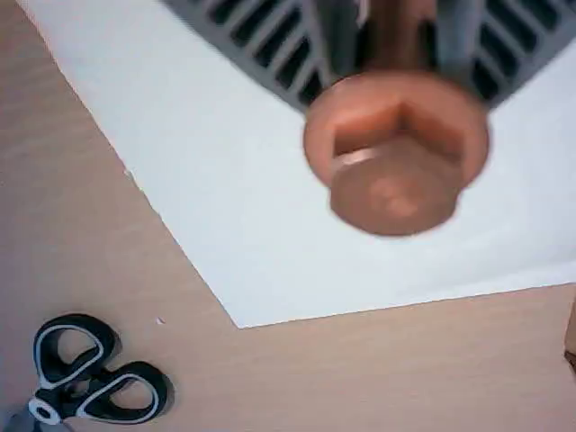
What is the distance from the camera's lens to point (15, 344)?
23.8 centimetres

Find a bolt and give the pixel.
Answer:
[396,152]
